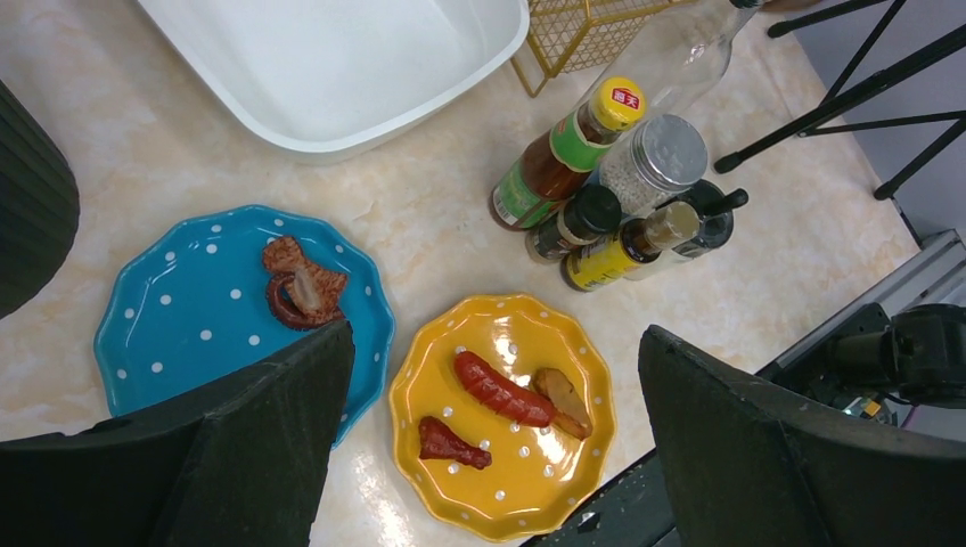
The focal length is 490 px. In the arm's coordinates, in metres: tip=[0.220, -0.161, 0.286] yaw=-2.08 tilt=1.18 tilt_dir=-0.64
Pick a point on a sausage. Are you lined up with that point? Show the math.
Sausage: at (501, 396)
Spot straight below the gripper: (395, 388)
Error right in the image ~ 0.082 m
Error up in the image ~ -0.005 m
Image right, in the arm's axes = (cos(yaw), sin(yaw)) = (cos(-2.08), sin(-2.08)) = (-0.487, -0.873)
Image up, in the arm's axes = (-sin(yaw), cos(yaw)) = (0.873, -0.487)
Move = error right * image right + error up * image up = 0.082 * (-0.487, -0.873) + (-0.005) * (0.873, -0.487) = (-0.044, -0.069) m
Target = tip + move = (0.220, -0.161) + (-0.044, -0.069) = (0.176, -0.230) m
Length of the move = sqrt((-0.044)**2 + (-0.069)**2) = 0.082 m
Lined up (within 0.02 m)? 0.082 >= 0.02, so no
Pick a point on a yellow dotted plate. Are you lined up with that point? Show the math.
Yellow dotted plate: at (512, 500)
Spot straight below the gripper: (395, 388)
Error right in the image ~ 0.101 m
Error up in the image ~ -0.086 m
Image right, in the arm's axes = (cos(yaw), sin(yaw)) = (cos(-2.08), sin(-2.08)) = (-0.487, -0.873)
Image up, in the arm's axes = (-sin(yaw), cos(yaw)) = (0.873, -0.487)
Move = error right * image right + error up * image up = 0.101 * (-0.487, -0.873) + (-0.086) * (0.873, -0.487) = (-0.124, -0.046) m
Target = tip + move = (0.220, -0.161) + (-0.124, -0.046) = (0.096, -0.207) m
Length of the move = sqrt((-0.124)**2 + (-0.046)**2) = 0.132 m
Lined up (within 0.02 m)? 0.132 >= 0.02, so no
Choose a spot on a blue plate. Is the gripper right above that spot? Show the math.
Blue plate: at (189, 325)
Spot straight below the gripper: (395, 388)
Error right in the image ~ -0.151 m
Error up in the image ~ 0.043 m
Image right, in the arm's axes = (cos(yaw), sin(yaw)) = (cos(-2.08), sin(-2.08)) = (-0.487, -0.873)
Image up, in the arm's axes = (-sin(yaw), cos(yaw)) = (0.873, -0.487)
Move = error right * image right + error up * image up = -0.151 * (-0.487, -0.873) + 0.043 * (0.873, -0.487) = (0.111, 0.111) m
Target = tip + move = (0.220, -0.161) + (0.111, 0.111) = (0.331, -0.050) m
Length of the move = sqrt(0.111**2 + 0.111**2) = 0.157 m
Lined up (within 0.02 m)? 0.157 >= 0.02, so no
